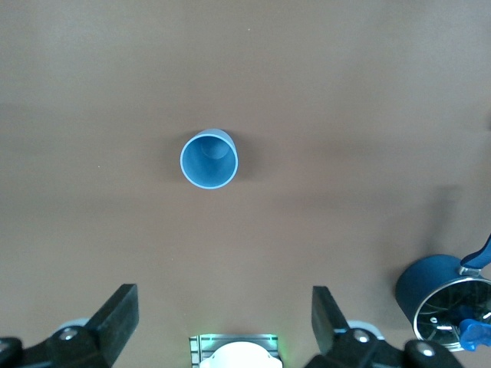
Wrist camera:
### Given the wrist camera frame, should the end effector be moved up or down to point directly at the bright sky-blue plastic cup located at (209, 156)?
up

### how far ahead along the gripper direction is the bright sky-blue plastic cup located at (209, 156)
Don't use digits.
thirty-five centimetres

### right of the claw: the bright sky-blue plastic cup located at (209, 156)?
no

